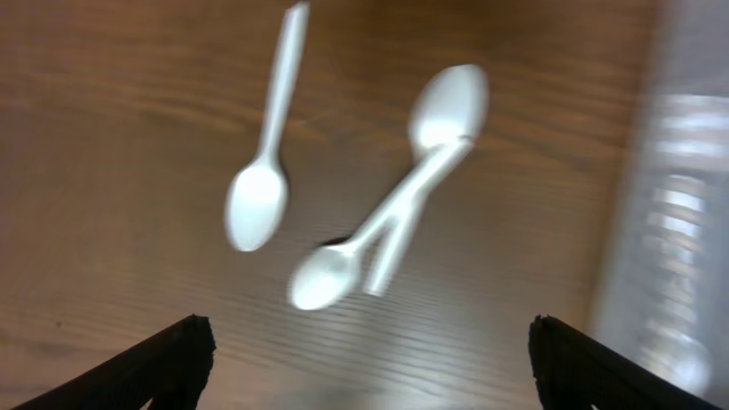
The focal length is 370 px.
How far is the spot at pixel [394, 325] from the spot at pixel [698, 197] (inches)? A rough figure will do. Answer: 9 in
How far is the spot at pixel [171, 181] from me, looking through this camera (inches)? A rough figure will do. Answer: 11 in
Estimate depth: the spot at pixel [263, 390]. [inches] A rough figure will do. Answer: 12 in
